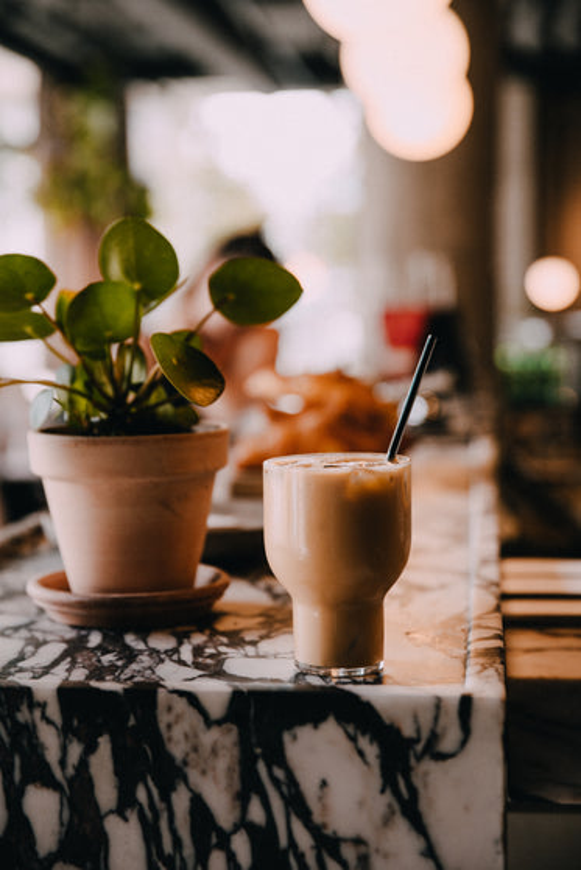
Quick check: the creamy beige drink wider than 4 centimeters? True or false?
true

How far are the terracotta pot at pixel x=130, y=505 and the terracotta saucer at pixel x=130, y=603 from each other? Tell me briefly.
Looks like 6.3 centimeters.

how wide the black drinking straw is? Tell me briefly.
Maybe 0.5 centimeters.

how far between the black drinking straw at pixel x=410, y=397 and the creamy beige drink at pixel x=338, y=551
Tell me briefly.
Roughly 10.5 centimeters.

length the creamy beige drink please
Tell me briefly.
About 12.7 centimeters, I think.

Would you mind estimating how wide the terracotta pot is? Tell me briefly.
Maybe 10.5 centimeters.

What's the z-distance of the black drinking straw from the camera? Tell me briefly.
Depth: 86.4 centimeters.

